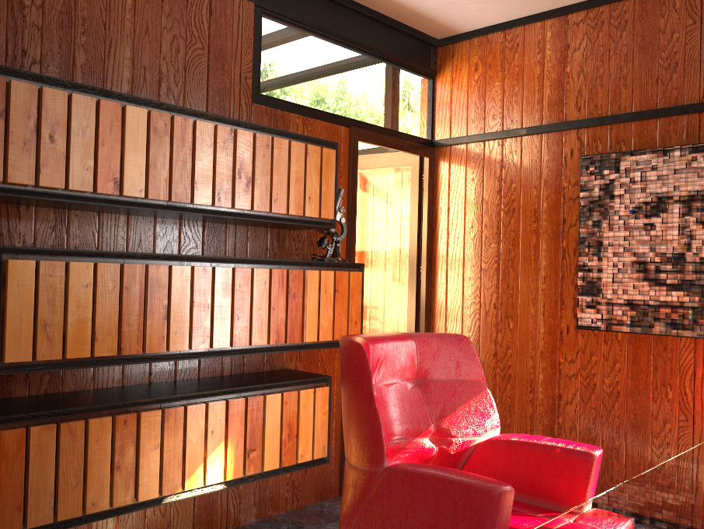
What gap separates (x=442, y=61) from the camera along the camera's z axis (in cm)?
414

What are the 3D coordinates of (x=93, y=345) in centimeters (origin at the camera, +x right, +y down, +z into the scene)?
(-85, 27, 227)

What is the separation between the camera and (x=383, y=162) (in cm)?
430

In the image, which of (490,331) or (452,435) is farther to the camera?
(490,331)

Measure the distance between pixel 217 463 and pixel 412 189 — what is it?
2152 mm

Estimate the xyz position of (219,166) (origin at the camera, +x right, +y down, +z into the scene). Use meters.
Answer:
(-0.51, -0.37, 2.62)

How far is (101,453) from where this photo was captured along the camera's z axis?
7.50ft

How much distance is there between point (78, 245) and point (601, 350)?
2464mm

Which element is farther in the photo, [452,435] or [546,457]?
[452,435]

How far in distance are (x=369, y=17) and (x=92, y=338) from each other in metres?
2.33

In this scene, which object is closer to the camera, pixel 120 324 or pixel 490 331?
pixel 120 324

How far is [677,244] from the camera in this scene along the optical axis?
312 cm

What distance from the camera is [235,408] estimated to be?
2690 millimetres

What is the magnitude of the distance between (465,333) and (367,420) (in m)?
2.15

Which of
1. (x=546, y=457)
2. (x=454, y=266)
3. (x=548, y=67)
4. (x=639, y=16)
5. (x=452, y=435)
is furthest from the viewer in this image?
(x=454, y=266)

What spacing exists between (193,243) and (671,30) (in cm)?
242

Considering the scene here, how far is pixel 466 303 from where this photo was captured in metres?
3.97

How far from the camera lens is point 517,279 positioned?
3.75 meters

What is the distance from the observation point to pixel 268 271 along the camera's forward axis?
2805 millimetres

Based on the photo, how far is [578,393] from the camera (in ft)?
11.5

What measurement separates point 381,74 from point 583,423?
7.02 feet

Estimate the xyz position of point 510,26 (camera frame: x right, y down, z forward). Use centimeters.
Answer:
(87, -131, 381)

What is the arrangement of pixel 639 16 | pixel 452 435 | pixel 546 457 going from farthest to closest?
1. pixel 639 16
2. pixel 452 435
3. pixel 546 457
